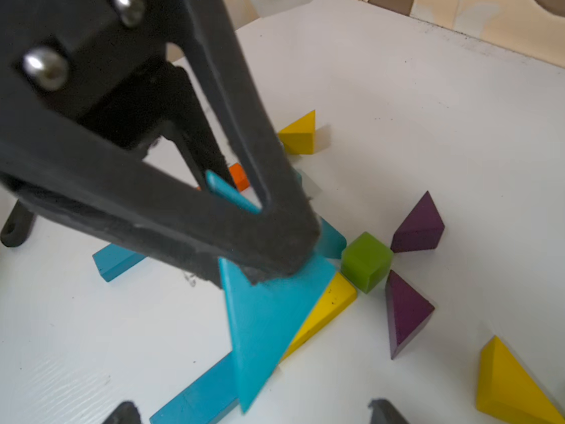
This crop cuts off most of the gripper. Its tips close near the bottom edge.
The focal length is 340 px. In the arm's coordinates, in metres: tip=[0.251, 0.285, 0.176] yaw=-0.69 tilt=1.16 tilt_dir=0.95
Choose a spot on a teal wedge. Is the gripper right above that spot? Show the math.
Teal wedge: pixel (270, 319)
Going straight down, the gripper lands at: (250, 422)
Error right in the picture ≈ 0.009 m
Error up in the picture ≈ 0.018 m
Picture right, in the arm's axes = (cos(yaw), sin(yaw)) = (cos(-0.69), sin(-0.69)) = (0.771, -0.637)
Picture up, in the arm's axes = (-sin(yaw), cos(yaw)) = (0.637, 0.771)
Move = error right × picture right + error up × picture up = 0.009 × (0.771, -0.637) + 0.018 × (0.637, 0.771) = (0.018, 0.008) m
Target = tip + move = (0.251, 0.285) + (0.018, 0.008) = (0.269, 0.293) m
Distance to move = √(0.018² + 0.008²) = 0.01970 m
Lined up (within 0.02 m)? 0.01970 < 0.02, so yes
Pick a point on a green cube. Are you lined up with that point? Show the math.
Green cube: pixel (366, 261)
Going straight down, the gripper lands at: (250, 422)
Error right in the picture ≈ 0.074 m
Error up in the picture ≈ 0.136 m
Picture right, in the arm's axes = (cos(yaw), sin(yaw)) = (cos(-0.69), sin(-0.69)) = (0.771, -0.637)
Picture up, in the arm's axes = (-sin(yaw), cos(yaw)) = (0.637, 0.771)
Move = error right × picture right + error up × picture up = 0.074 × (0.771, -0.637) + 0.136 × (0.637, 0.771) = (0.144, 0.058) m
Target = tip + move = (0.251, 0.285) + (0.144, 0.058) = (0.395, 0.343) m
Distance to move = √(0.144² + 0.058²) = 0.155 m
Lined up (within 0.02 m)? 0.155 ≥ 0.02, so no
